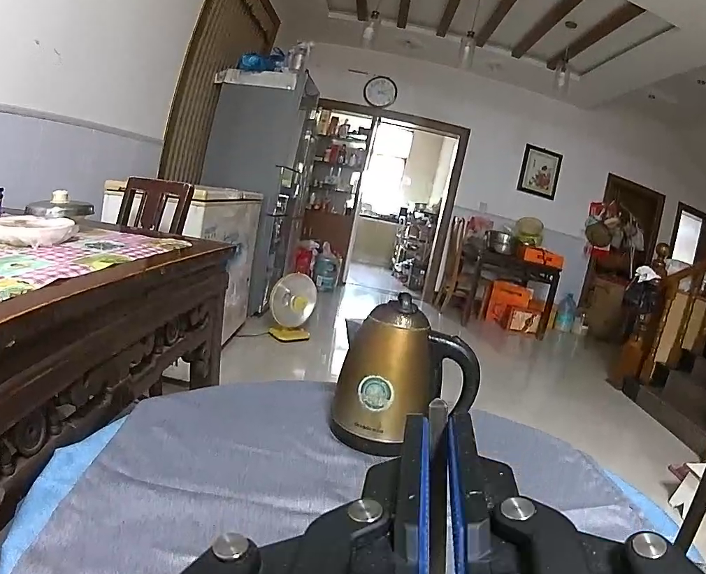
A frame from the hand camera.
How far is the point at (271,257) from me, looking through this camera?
3193mm
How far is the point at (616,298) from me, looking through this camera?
4237mm
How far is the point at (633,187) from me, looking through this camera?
4352mm
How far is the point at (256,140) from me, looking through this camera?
2828mm
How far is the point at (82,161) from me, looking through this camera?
1585mm
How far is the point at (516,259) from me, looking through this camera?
3925mm
